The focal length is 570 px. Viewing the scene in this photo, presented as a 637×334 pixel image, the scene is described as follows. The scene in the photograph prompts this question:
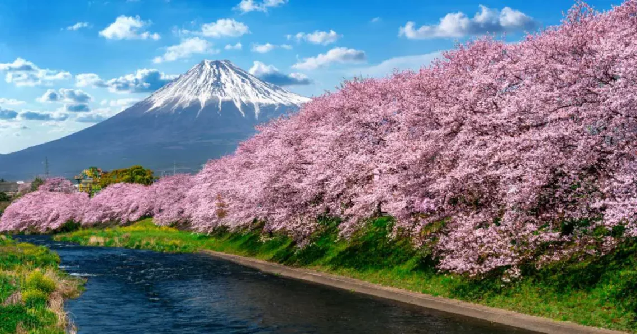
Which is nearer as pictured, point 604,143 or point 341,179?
point 604,143

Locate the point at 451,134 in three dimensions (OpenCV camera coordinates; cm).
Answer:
(646, -158, 2745)

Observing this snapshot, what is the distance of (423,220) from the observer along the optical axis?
28.3 meters

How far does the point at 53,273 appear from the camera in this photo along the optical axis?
32344 mm

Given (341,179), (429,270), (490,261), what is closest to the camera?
(490,261)

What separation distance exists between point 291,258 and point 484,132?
19072 mm

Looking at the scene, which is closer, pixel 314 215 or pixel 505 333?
pixel 505 333

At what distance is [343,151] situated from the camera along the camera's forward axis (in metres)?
35.6

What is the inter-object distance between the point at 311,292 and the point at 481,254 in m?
9.22

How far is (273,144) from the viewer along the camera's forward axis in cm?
4584

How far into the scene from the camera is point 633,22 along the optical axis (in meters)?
22.3

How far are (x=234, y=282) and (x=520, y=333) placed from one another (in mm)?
18672

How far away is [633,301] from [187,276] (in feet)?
85.6

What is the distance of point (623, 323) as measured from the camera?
59.9ft

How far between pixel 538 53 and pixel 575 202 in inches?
271

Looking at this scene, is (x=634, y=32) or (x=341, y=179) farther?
(x=341, y=179)

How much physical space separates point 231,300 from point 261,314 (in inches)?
164

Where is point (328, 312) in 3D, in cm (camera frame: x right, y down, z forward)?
(44, 616, 2398)

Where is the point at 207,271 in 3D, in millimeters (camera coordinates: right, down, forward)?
(-7634, 7211, 39000)

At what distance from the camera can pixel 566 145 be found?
69.7ft

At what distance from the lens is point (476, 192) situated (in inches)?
993

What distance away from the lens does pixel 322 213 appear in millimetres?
39375

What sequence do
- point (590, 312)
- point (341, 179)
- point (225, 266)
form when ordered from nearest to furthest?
point (590, 312)
point (341, 179)
point (225, 266)
